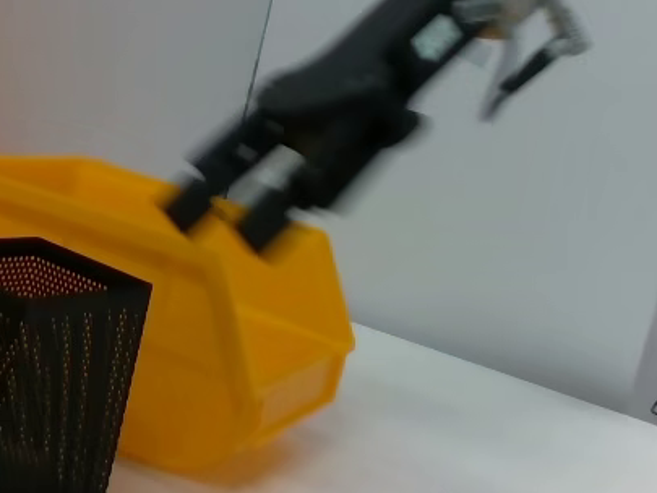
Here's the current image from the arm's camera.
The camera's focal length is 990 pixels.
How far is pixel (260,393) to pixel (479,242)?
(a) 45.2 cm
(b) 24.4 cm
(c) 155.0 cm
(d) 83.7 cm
a
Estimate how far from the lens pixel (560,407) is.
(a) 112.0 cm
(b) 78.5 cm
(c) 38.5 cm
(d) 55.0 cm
b
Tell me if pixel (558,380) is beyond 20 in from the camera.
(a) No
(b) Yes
b
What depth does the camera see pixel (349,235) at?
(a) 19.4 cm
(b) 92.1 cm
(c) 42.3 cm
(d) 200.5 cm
b
